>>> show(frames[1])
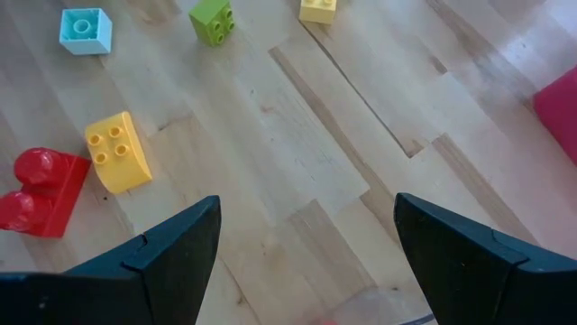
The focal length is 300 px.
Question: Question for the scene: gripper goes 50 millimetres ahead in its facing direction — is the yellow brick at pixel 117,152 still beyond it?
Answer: yes

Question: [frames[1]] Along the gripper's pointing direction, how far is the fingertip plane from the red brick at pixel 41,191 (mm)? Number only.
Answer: 94

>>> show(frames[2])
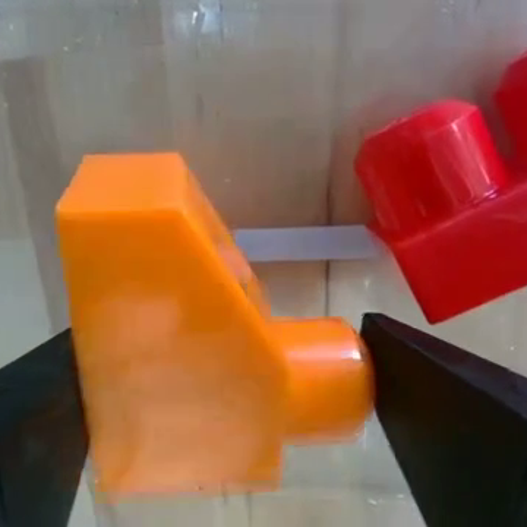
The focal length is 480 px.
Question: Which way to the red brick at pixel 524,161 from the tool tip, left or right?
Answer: right

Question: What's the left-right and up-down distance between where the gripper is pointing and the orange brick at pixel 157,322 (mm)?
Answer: 17 left, then 19 up

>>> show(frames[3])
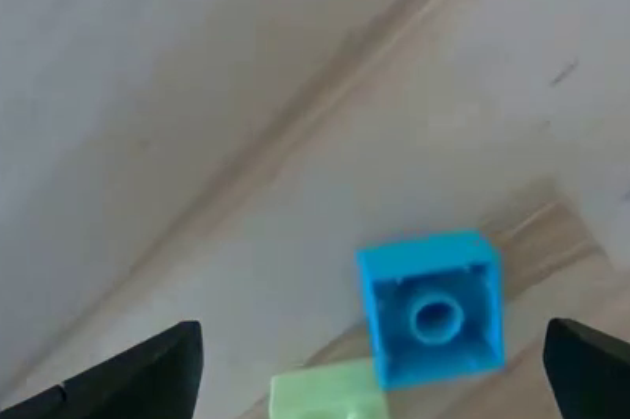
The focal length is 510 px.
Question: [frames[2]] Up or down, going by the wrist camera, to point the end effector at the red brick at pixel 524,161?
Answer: up

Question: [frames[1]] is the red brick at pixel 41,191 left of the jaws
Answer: yes

